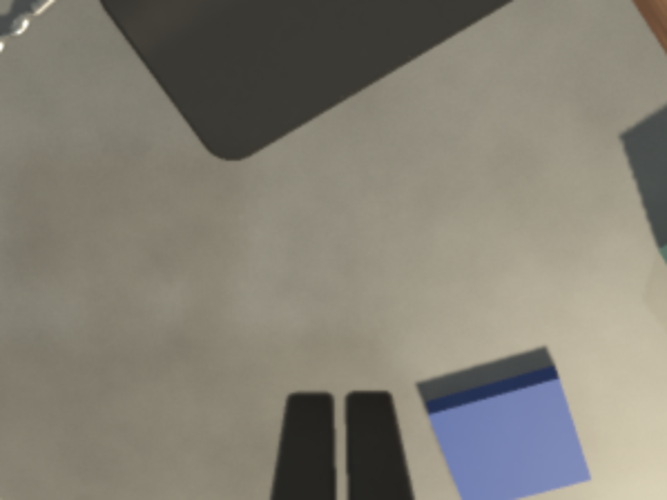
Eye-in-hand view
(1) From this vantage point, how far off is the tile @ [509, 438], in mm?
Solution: 375 mm
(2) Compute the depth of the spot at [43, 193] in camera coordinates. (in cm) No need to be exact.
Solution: 34 cm
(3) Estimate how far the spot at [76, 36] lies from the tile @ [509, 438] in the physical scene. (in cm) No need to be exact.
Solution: 21 cm
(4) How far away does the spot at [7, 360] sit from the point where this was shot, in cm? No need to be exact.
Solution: 37 cm
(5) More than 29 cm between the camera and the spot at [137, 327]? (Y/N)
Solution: Y
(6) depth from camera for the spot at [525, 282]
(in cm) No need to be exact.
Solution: 35 cm
